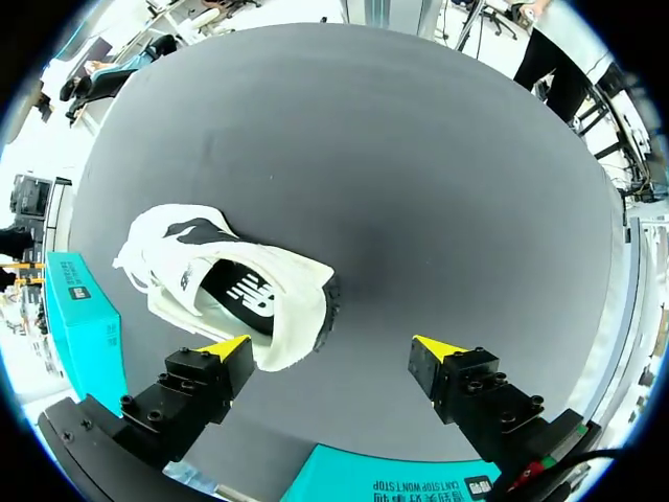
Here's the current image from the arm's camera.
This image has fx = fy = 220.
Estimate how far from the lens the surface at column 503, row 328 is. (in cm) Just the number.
19.7
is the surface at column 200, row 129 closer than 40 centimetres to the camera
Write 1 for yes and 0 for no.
1
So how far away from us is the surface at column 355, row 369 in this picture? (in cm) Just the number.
21.7
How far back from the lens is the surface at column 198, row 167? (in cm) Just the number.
24.8
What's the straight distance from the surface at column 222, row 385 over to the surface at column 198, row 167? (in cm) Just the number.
28.8
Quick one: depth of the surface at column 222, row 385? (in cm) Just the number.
6.8
